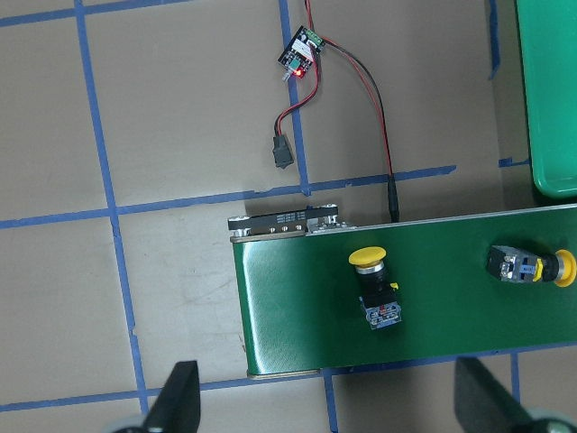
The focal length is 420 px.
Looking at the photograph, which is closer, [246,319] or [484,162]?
[246,319]

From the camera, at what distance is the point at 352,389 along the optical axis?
0.540m

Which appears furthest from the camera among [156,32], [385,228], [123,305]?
[123,305]

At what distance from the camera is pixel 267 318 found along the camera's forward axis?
45.5cm

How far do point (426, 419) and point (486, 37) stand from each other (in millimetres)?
483

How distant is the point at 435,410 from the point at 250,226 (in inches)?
13.66

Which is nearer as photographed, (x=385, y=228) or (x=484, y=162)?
(x=385, y=228)

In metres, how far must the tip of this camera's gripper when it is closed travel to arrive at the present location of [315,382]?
0.410

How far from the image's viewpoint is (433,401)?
541 mm

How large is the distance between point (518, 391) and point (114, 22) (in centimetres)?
68.0

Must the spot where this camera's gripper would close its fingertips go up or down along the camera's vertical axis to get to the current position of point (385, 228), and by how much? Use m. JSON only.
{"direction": "up", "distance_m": 0.046}

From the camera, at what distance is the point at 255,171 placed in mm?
510

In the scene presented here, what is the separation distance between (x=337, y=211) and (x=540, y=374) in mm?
347

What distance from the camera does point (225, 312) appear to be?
1.738ft

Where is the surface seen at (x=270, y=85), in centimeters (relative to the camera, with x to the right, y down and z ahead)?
(-2.5, -15.9, 49.9)

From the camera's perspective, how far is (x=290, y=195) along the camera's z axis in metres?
0.513

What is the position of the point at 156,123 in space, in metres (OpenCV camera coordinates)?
(-0.162, -0.115, 0.504)

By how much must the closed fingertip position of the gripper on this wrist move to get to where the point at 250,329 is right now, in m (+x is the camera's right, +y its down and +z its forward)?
(-0.057, 0.064, 0.297)

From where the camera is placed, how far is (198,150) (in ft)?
1.665

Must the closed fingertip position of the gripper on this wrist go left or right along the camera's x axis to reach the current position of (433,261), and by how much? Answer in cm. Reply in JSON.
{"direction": "right", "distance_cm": 14.0}

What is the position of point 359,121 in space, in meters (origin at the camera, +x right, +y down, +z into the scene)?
(0.082, -0.117, 0.504)

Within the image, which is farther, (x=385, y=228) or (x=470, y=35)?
(x=470, y=35)

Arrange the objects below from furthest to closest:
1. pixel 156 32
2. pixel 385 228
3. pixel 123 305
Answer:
1. pixel 123 305
2. pixel 156 32
3. pixel 385 228

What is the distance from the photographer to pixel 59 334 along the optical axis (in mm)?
533

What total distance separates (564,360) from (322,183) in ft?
1.272

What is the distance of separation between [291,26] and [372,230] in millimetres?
258

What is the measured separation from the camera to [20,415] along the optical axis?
545 mm
